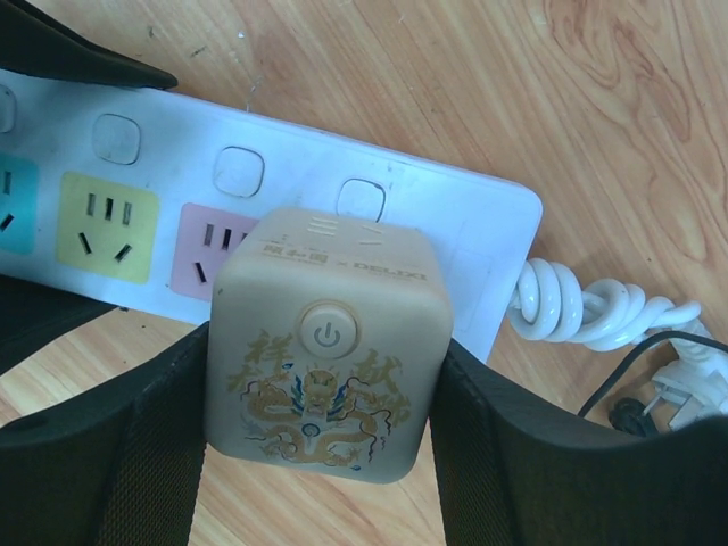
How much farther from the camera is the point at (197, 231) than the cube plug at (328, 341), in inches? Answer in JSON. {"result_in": 2.3}
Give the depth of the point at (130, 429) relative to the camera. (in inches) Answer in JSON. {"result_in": 3.2}
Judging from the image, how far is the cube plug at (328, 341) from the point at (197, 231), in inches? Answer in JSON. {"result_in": 3.2}
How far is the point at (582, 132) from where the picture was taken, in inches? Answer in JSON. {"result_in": 7.7}
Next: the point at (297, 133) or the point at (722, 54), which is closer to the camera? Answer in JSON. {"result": "point at (297, 133)"}
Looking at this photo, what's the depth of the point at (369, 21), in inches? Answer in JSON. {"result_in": 7.0}
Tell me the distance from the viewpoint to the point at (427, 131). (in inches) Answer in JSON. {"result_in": 7.5}
